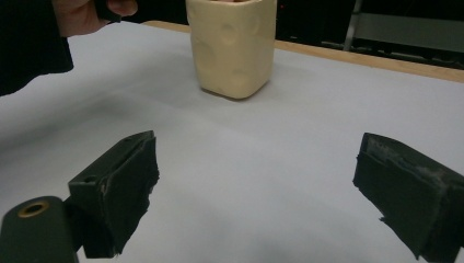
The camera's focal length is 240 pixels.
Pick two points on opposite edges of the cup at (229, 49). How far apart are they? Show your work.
True size ≈ 10.0 cm
Opposite edges: (192, 49), (274, 49)
Size in the image = 274 − 192 = 82 px
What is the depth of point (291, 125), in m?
0.25
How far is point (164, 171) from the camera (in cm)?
21.3
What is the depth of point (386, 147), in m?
0.08
